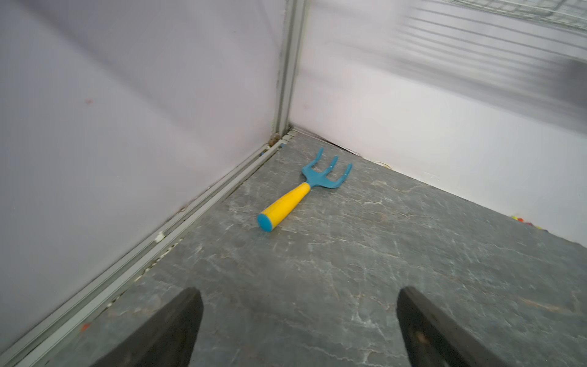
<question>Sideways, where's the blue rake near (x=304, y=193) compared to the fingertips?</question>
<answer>About 14 millimetres to the right, I think.</answer>
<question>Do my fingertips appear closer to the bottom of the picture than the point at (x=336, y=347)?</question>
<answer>No.</answer>
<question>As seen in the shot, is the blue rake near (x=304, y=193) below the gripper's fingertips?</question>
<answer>No.</answer>
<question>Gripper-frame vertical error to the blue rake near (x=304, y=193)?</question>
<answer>The gripper should go 73 millimetres down.</answer>
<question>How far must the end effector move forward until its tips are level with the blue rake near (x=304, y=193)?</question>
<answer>215 millimetres more.</answer>
